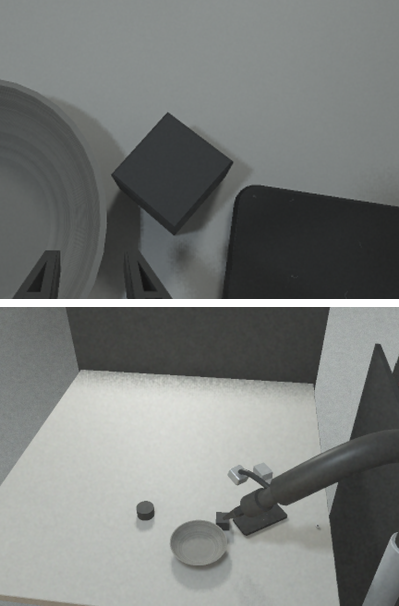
distance camera the block located at (172,173) Answer: The camera is 18.4 centimetres from the block located at (172,173).
distance camera point (373,177) Answer: The camera is 22.5 centimetres from point (373,177).
distance camera point (147,23) Answer: The camera is 24.4 centimetres from point (147,23).
distance camera point (45,0) Answer: The camera is 24.5 centimetres from point (45,0).
